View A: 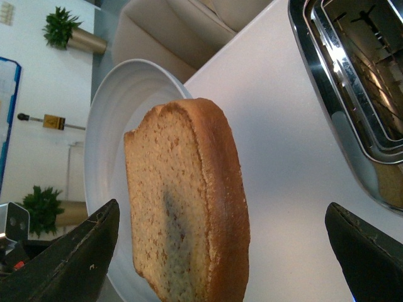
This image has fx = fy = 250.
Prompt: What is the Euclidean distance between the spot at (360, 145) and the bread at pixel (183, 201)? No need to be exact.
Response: approximately 145 millimetres

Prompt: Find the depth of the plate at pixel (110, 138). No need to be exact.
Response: approximately 271 millimetres

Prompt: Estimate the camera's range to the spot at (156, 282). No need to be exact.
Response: approximately 146 millimetres

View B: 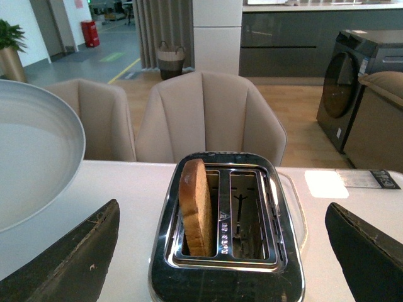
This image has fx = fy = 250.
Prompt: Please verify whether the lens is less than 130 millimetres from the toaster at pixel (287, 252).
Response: no

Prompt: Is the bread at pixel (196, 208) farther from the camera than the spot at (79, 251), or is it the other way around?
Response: the bread at pixel (196, 208)

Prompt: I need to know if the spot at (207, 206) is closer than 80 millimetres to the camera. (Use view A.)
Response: no

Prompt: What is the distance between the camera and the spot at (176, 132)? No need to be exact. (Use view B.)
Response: approximately 875 millimetres

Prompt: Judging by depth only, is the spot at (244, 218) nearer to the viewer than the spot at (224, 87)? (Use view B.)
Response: yes

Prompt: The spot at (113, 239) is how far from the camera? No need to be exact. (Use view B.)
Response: approximately 94 millimetres

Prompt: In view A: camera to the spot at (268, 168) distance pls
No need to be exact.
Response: approximately 471 millimetres

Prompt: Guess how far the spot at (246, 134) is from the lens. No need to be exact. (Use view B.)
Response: approximately 907 millimetres

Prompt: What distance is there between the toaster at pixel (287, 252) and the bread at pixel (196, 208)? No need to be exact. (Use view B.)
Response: approximately 103 millimetres

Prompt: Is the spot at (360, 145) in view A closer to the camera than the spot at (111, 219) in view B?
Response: no

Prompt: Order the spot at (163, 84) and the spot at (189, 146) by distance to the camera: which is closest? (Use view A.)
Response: the spot at (189, 146)

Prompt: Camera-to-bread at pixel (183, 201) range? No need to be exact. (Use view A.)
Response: approximately 115 millimetres

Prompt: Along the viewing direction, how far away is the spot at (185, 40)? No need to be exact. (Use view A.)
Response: approximately 745 millimetres

